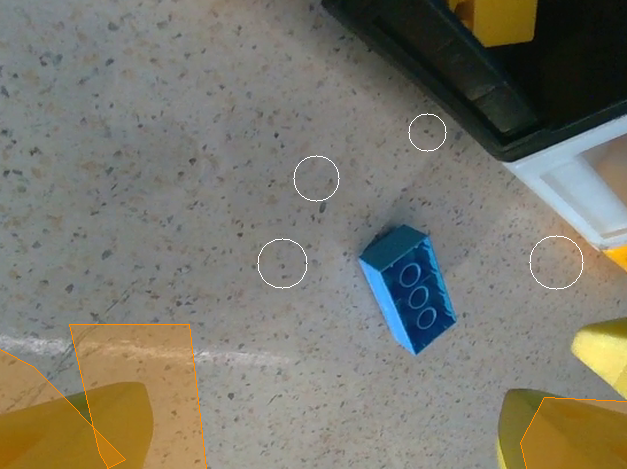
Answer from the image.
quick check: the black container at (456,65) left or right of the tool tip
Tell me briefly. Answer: Right, no doubt.
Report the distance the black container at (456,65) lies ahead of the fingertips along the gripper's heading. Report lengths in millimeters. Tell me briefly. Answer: The black container at (456,65): 119 millimeters.
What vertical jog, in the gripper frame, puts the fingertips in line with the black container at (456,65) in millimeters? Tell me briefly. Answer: Move 57 millimeters up.
